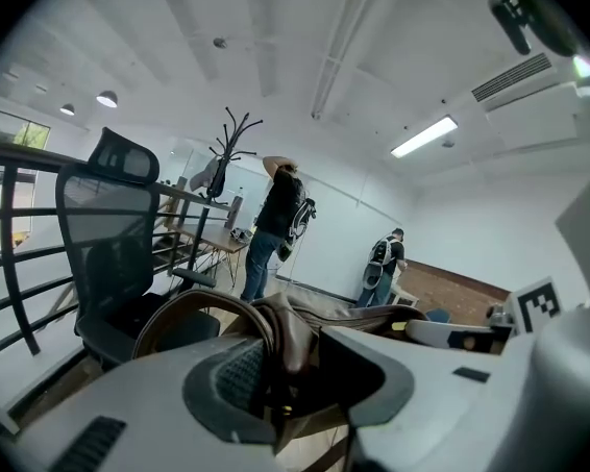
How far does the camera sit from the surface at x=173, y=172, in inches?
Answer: It's about 127.6 in away.
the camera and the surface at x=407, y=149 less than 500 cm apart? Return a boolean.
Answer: true
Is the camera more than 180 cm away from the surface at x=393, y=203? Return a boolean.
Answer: true
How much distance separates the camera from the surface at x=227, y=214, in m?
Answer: Roughly 2.848 m from the viewpoint.
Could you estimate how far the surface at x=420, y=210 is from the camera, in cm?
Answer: Approximately 309.2 cm.
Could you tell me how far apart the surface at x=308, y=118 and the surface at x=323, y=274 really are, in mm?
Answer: approx 3331 mm
